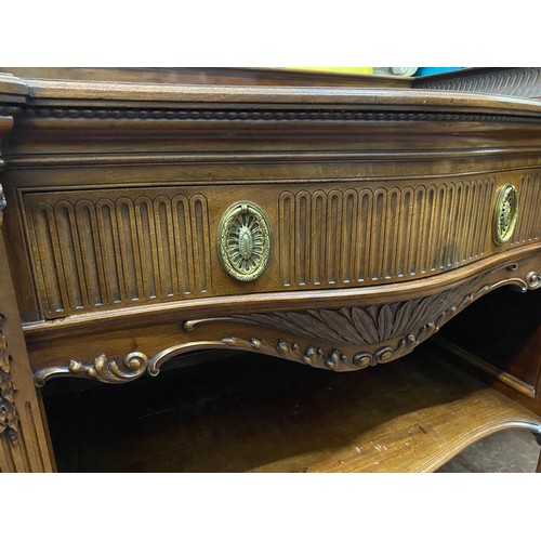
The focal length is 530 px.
length (the ornate brass rosette handle at <243, 241>): 9.9 centimeters
real length of the carved corner bracket at <99, 369>: 14.2 centimeters
range to the carved corner bracket at <99, 369>: 65.3 centimeters
the ornate brass rosette handle at <243, 241> depth estimate: 66.6 centimeters
the ornate brass rosette handle at <243, 241> / the carved corner bracket at <99, 369> distance: 23.8 centimeters
